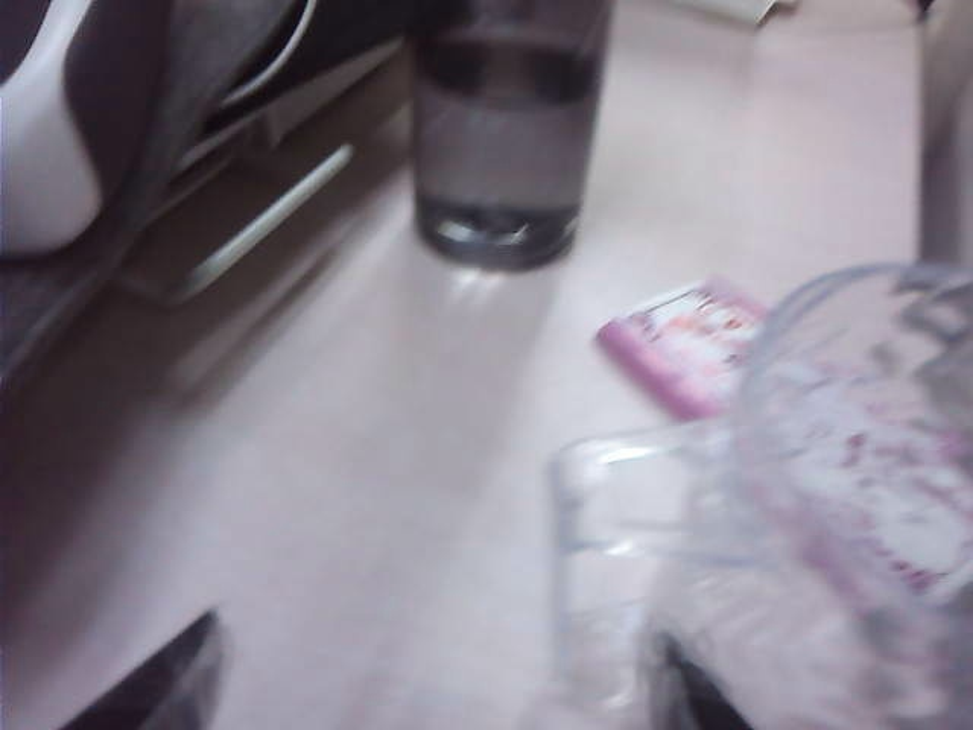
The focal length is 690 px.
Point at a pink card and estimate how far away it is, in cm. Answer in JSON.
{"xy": [684, 342], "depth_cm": 23.9}
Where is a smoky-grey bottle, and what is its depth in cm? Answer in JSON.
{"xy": [502, 128], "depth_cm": 23.6}
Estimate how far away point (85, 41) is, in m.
0.156
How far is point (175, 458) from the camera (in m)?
0.204
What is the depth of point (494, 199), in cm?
25.5
